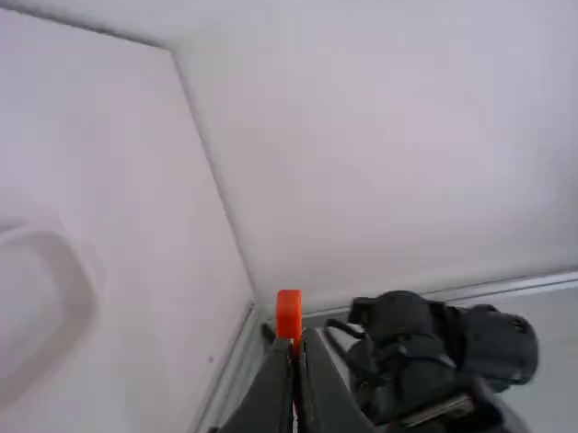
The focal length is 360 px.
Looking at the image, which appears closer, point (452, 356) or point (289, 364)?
point (289, 364)

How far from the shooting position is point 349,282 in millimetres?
984

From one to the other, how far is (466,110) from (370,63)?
24.6 cm

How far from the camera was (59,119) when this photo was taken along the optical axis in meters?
0.493

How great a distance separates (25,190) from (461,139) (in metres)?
0.840

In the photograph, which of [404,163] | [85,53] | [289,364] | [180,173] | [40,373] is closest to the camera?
[289,364]

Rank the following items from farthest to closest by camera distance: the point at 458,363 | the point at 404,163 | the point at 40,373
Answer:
the point at 404,163
the point at 40,373
the point at 458,363

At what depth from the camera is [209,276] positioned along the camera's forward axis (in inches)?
31.84

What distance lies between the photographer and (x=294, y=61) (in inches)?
33.22

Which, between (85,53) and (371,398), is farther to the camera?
(85,53)

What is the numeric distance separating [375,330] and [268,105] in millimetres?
716

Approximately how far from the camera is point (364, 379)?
249mm

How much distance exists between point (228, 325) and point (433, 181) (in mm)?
604

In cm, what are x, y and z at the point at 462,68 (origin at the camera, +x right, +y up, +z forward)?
(38.9, 33.2, 79.5)

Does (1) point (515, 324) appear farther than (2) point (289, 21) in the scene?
No

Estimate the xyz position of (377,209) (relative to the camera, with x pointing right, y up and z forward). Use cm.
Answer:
(22.7, 1.9, 91.3)

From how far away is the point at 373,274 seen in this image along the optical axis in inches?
38.10

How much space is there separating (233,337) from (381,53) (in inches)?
29.32

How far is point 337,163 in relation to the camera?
89.5cm

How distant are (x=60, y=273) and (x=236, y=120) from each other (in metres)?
0.589

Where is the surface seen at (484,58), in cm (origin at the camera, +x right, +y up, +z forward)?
(43.3, 35.1, 78.4)

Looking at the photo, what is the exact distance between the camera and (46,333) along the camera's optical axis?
40.1 centimetres

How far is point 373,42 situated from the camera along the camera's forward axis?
80.8 centimetres
